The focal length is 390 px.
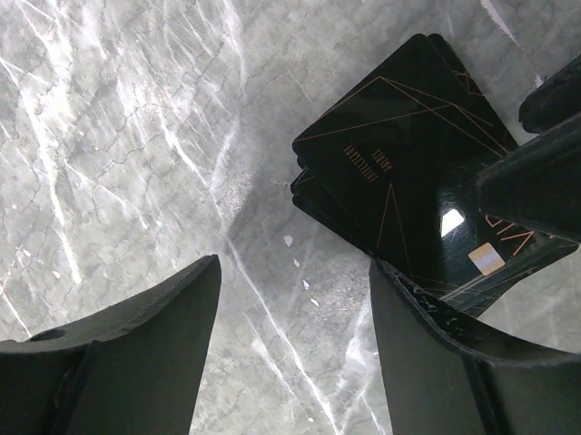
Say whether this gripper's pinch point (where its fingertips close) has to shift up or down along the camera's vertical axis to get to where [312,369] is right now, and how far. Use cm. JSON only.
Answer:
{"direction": "down", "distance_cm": 5.0}

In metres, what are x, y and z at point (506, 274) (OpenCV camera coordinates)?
(0.077, 0.020, 0.136)

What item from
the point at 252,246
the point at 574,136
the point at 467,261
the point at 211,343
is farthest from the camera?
the point at 211,343

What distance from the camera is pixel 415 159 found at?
12.8cm

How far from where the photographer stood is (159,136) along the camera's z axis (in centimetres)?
14.9

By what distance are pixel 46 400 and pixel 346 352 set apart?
13.2 cm

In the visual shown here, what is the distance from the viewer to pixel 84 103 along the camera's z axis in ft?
0.494

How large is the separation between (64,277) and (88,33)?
10.7cm

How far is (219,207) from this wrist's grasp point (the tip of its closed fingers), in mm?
37

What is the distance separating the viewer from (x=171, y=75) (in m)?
0.140

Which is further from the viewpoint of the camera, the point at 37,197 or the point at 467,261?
the point at 37,197

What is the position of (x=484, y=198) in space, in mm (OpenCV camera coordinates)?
(50, -5, 98)

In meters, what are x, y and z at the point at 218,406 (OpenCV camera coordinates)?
(-0.036, 0.094, 0.196)

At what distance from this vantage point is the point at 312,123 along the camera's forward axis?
0.136m

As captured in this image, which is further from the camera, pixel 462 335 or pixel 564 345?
pixel 564 345

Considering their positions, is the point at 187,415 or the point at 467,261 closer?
the point at 187,415

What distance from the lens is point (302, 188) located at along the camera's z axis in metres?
0.142

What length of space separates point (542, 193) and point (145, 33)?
13.2 cm

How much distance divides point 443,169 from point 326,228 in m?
0.048

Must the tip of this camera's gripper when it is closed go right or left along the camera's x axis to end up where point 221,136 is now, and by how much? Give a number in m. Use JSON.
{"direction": "left", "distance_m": 0.027}

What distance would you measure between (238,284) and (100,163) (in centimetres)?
7.3

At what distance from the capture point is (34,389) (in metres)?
0.052

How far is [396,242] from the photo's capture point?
140mm

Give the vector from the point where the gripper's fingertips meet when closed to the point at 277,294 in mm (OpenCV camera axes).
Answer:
(-7, 14, 16)

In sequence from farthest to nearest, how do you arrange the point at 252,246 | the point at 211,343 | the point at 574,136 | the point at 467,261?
the point at 211,343
the point at 252,246
the point at 467,261
the point at 574,136

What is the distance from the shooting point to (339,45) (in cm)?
12.6
